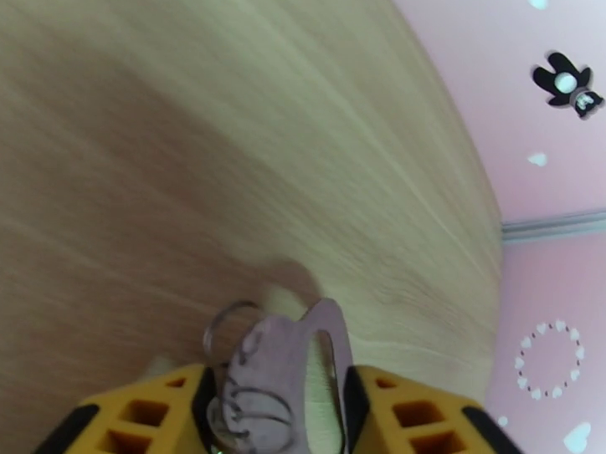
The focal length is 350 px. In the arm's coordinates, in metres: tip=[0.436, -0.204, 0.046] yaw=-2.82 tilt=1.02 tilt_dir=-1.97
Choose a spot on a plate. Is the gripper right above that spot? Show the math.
Plate: at (272, 372)
Going straight down, the gripper lands at: (285, 379)
Offset right in the picture: about -0.003 m
Offset up in the picture: about 0.003 m
Picture right, in the arm's axes = (cos(yaw), sin(yaw)) = (cos(-2.82), sin(-2.82)) = (-0.949, -0.316)
Picture up, in the arm's axes = (-sin(yaw), cos(yaw)) = (0.316, -0.949)
Move = offset right * picture right + offset up * picture up = -0.003 * (-0.949, -0.316) + 0.003 * (0.316, -0.949) = (0.004, -0.002) m
Target = tip + move = (0.436, -0.204) + (0.004, -0.002) = (0.440, -0.206) m
Distance to move = sqrt(0.004^2 + (-0.002)^2) = 0.004 m
Lined up (within 0.02 m)? 0.004 < 0.02, so yes
